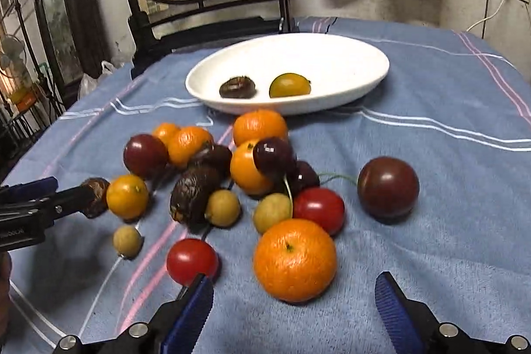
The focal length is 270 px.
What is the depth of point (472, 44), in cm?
41.7
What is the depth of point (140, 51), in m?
0.460
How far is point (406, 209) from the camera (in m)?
0.157
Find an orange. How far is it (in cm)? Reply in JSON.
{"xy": [294, 260], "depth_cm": 12.5}
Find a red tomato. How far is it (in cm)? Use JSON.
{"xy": [190, 256], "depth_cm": 14.2}
